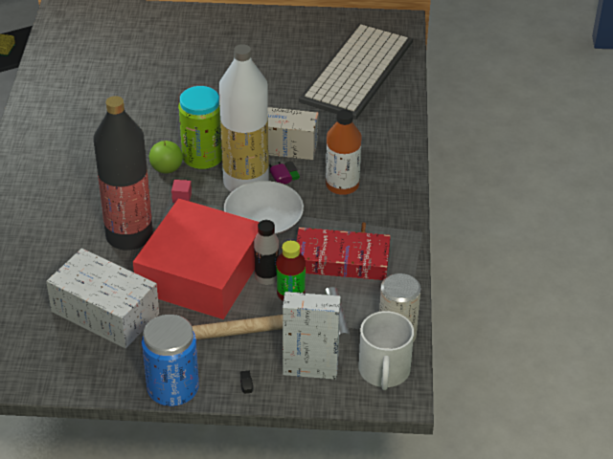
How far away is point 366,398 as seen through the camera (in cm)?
227.1

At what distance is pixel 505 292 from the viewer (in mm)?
3391

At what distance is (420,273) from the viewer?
2485 millimetres

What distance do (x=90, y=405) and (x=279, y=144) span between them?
0.703 m

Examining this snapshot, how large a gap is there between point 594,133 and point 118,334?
1.937 m

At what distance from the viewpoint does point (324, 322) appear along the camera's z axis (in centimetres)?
220.7

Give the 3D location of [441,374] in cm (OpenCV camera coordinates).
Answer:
(31.3, 33.7, 319.5)

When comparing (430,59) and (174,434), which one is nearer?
(174,434)

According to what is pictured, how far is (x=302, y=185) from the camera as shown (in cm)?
265.7

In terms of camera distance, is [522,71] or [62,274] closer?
[62,274]

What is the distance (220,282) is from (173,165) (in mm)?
378

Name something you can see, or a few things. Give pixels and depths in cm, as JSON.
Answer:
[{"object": "box", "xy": [199, 257], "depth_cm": 239.8}, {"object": "bottle", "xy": [343, 155], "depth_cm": 257.0}]

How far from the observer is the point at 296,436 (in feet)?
10.039

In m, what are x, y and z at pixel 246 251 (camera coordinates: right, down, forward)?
(-0.105, 0.038, 2.413)

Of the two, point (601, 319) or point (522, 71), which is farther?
point (522, 71)

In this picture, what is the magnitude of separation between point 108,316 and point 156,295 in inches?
3.91

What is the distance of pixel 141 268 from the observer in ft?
7.849

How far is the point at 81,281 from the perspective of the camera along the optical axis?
7.722ft
